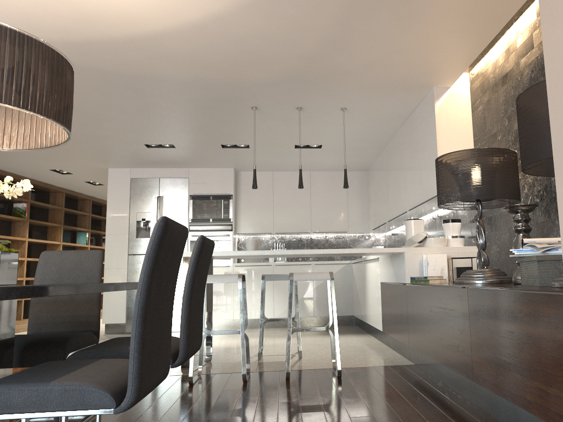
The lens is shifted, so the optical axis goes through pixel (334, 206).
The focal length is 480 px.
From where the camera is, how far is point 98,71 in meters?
4.02

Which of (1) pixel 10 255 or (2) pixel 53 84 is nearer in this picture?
(2) pixel 53 84

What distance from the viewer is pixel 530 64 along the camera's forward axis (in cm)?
345

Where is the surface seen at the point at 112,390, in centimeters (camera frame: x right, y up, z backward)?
(-64, -53, -139)

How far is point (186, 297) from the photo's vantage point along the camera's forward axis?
2111 mm

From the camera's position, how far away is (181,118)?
5244mm

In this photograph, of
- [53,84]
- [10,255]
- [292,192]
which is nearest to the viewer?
[53,84]

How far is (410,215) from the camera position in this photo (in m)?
5.81

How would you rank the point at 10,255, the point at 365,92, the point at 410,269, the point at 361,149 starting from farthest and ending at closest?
the point at 361,149
the point at 365,92
the point at 410,269
the point at 10,255

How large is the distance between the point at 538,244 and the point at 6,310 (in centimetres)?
262

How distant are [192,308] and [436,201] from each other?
3.16m

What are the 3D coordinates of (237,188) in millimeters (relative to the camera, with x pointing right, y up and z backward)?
(-1578, 284, -7877)

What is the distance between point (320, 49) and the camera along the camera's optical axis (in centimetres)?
373

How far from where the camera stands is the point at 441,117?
4498 mm

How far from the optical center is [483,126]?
427 cm

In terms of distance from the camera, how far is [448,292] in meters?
3.15

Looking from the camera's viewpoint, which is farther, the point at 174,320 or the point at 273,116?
the point at 174,320

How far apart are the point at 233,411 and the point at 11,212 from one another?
7088 millimetres

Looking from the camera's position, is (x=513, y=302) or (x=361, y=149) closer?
(x=513, y=302)

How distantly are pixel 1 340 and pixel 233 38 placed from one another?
2396 millimetres

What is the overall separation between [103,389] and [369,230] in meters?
6.74

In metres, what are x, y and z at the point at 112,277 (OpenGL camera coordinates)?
(-3.33, -1.07, -7.24)

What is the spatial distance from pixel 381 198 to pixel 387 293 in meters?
2.26
